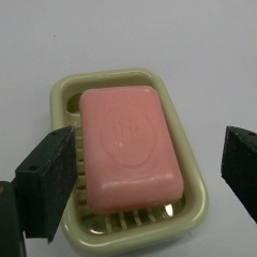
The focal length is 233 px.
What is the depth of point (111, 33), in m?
0.247
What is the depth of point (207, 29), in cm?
26.2
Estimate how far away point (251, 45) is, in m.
0.252
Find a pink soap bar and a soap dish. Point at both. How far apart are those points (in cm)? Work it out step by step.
Pink soap bar: pixel (128, 147), depth ≈ 13.0 cm
Soap dish: pixel (134, 236), depth ≈ 12.0 cm
Offset in the image plane ≈ 4.5 cm
Depth offset = 13.0 - 12.0 = 1.0 cm
Straight-line distance = √(offset in the image plane² + depth offset²) = √(4.5² + 1.0²) = 4.6 cm
